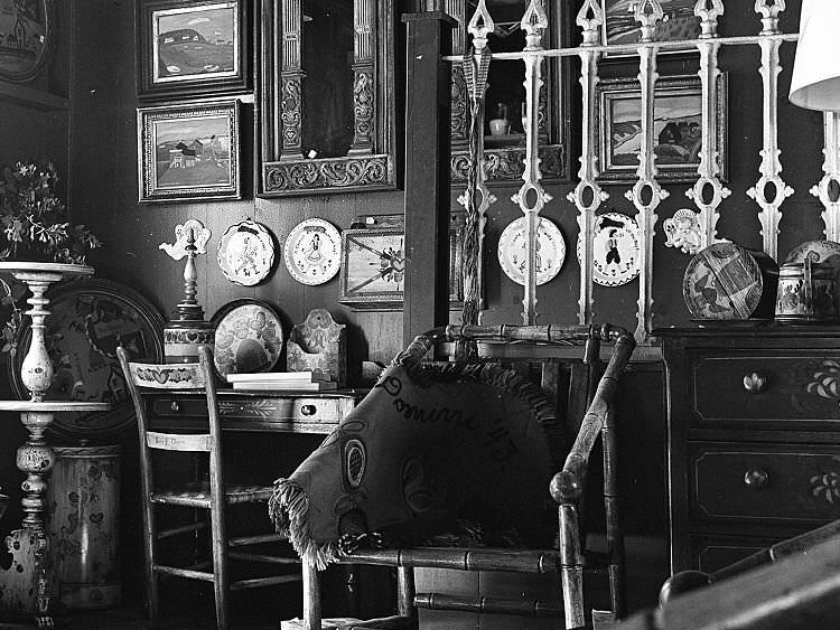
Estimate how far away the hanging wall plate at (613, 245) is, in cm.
516.8
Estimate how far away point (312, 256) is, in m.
5.730
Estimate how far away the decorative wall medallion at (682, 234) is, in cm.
504.7
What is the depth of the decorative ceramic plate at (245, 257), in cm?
586.7
